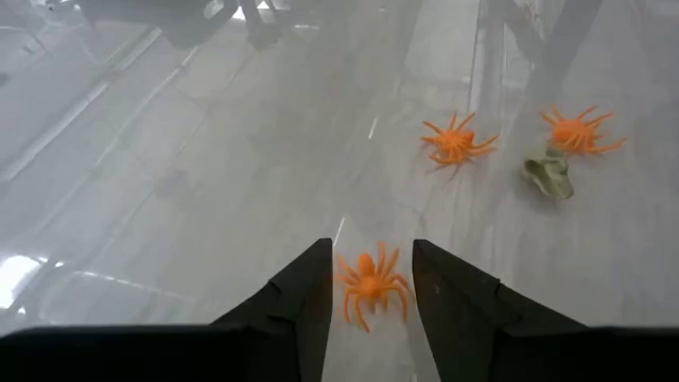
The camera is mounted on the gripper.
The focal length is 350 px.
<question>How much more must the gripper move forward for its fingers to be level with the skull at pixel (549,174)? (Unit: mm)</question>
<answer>The approach-axis offset between the TCP and the skull at pixel (549,174) is 29 millimetres.</answer>
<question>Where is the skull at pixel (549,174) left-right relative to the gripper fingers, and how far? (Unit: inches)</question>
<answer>The left-right offset of the skull at pixel (549,174) with respect to the end effector is 2.7 inches to the right.</answer>
